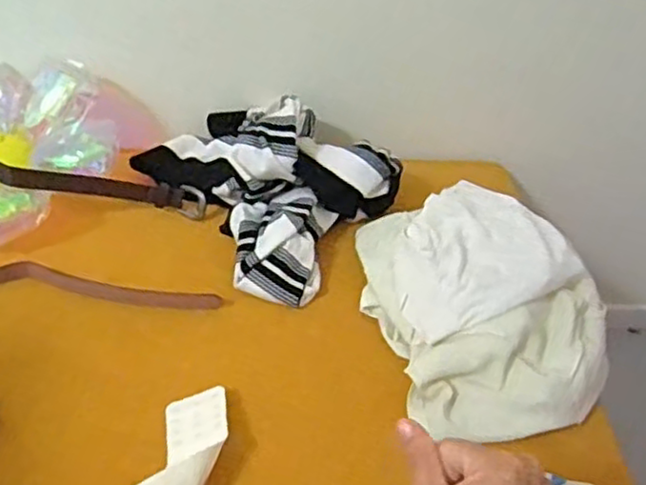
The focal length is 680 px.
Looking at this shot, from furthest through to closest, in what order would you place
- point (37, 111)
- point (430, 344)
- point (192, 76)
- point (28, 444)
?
point (192, 76), point (37, 111), point (430, 344), point (28, 444)

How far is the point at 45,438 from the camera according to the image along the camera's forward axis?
59.9 centimetres

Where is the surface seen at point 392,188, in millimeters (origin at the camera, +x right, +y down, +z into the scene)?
(85, -66, 838)

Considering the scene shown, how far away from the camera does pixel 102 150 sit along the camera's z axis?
33.48 inches

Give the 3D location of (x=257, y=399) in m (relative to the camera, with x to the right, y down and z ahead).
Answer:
(-0.061, 0.148, 0.642)

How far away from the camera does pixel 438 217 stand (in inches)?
29.14

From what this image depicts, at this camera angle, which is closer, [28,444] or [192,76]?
[28,444]

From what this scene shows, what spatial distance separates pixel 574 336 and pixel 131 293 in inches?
18.37

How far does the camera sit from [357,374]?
2.186 ft

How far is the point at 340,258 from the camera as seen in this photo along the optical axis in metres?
0.798

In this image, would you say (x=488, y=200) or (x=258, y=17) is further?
(x=258, y=17)

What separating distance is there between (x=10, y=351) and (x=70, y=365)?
0.066 m

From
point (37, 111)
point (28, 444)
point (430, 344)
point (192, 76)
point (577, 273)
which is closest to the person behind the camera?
point (28, 444)

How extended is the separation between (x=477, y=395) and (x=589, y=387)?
0.119 m

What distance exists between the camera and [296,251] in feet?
2.451

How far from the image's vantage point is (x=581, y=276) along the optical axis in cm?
76.0

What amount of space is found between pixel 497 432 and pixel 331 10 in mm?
748

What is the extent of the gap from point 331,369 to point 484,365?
5.88 inches

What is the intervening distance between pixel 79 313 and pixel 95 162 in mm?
219

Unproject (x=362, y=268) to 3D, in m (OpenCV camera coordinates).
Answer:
(0.045, 0.029, 0.772)

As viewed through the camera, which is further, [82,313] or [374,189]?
[374,189]

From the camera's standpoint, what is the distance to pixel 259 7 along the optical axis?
1078 millimetres

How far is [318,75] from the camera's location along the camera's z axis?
3.768ft
